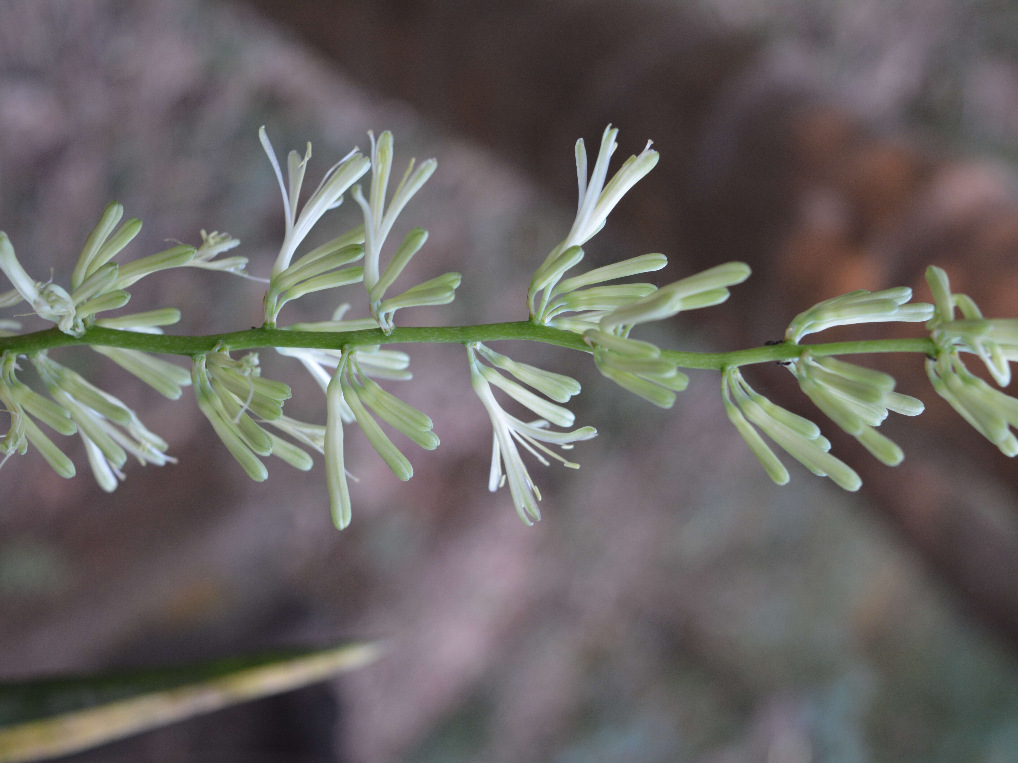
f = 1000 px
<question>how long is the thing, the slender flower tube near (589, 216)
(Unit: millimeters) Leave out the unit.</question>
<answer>27</answer>
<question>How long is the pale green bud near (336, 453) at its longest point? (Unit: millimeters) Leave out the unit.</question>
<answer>20</answer>
